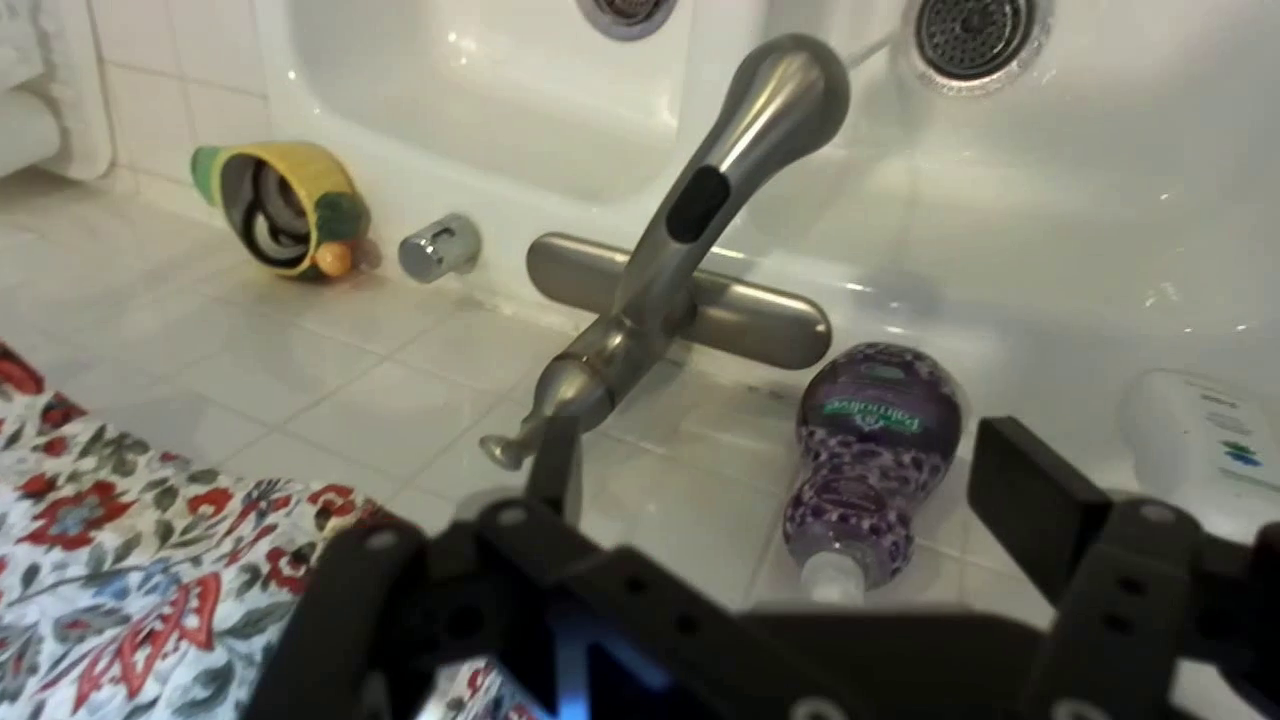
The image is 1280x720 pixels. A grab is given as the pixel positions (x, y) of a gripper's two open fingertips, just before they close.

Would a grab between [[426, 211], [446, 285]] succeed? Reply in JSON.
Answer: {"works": true}

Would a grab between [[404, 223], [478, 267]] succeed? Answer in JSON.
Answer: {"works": true}

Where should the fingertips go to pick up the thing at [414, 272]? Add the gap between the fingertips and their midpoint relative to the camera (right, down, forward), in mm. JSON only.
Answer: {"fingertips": [[422, 215], [458, 283]], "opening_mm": 62, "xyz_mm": [-170, -94, 620]}

